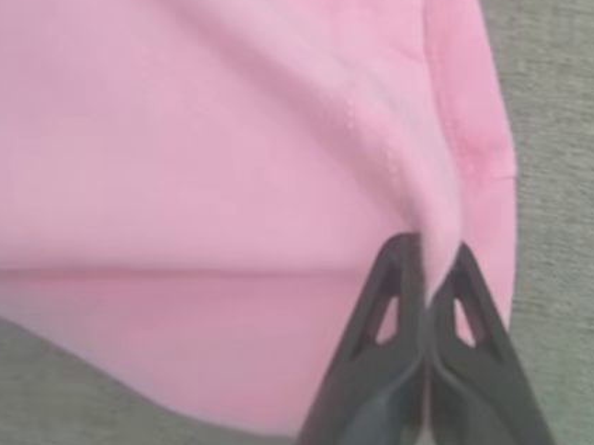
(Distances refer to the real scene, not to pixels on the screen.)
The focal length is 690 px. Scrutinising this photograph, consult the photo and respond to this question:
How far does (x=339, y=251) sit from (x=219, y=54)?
4.5 centimetres

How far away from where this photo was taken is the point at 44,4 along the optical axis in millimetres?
148

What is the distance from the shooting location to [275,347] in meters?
0.140

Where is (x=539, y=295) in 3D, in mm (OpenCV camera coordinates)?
(52, 16, 144)

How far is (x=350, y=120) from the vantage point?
12.2 centimetres

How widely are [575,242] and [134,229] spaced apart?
0.091 metres

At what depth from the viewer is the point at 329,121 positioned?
0.125m

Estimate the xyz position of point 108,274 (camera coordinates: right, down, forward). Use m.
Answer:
(-0.037, 0.010, 0.148)

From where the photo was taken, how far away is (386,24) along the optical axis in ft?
0.443

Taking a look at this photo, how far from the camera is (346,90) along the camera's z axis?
0.401 feet

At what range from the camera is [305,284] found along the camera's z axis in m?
0.135

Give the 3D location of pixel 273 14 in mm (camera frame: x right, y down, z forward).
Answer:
(-4, -39, 132)

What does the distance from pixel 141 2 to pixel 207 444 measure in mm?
94

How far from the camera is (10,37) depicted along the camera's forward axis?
150mm

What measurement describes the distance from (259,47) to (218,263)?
4.1 centimetres

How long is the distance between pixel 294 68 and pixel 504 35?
6.0 centimetres

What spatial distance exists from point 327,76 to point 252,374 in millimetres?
61

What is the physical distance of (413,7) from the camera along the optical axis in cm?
13.5
